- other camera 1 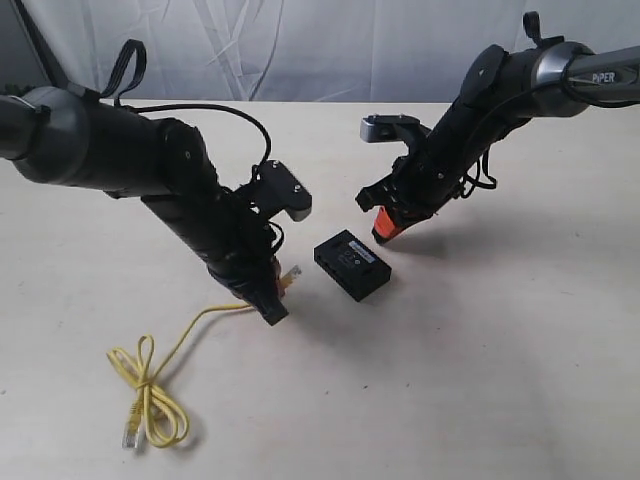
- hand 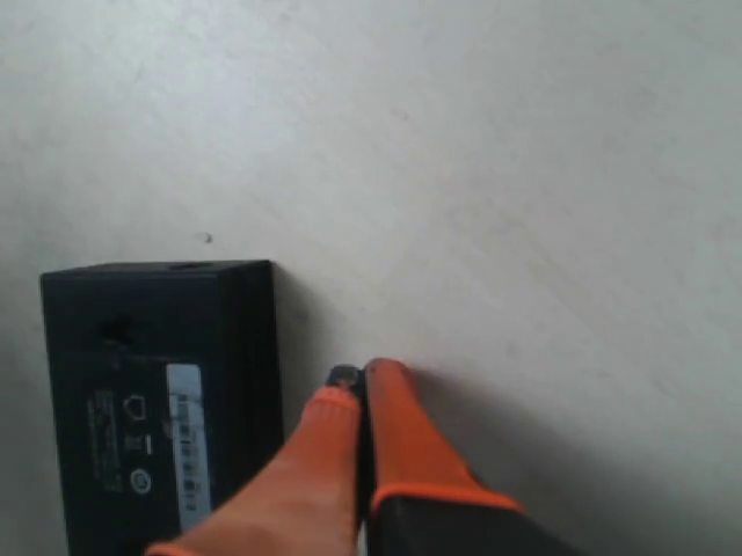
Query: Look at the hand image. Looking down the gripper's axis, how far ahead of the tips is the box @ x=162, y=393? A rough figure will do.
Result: 5 mm
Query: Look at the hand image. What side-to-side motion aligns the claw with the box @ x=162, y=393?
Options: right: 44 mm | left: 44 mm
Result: left: 44 mm
